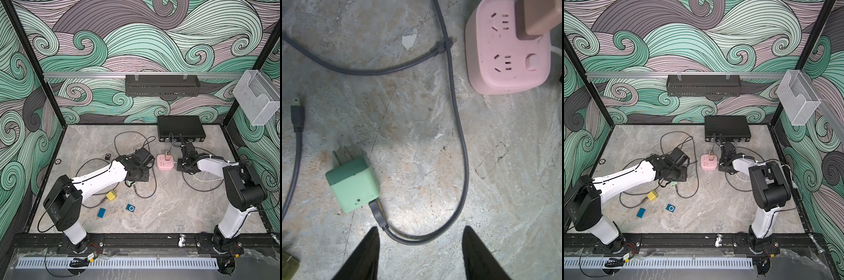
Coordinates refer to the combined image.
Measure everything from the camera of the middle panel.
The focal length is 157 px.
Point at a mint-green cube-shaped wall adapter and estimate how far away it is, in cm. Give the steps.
Pixel: (354, 186)
Edge pixels: (343, 163), (364, 204)
Span in the image = √((364 − 343)² + (204 − 163)²) = 46 px
Physical span ≈ 4.5 cm
Distance = focal length × physical span / span in the image = 157 × 4.5 / 46 = 15.4 cm
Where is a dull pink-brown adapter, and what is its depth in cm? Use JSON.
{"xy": [543, 17], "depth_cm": 14.9}
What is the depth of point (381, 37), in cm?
18.1
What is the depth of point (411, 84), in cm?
19.1
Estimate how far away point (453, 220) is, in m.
0.206
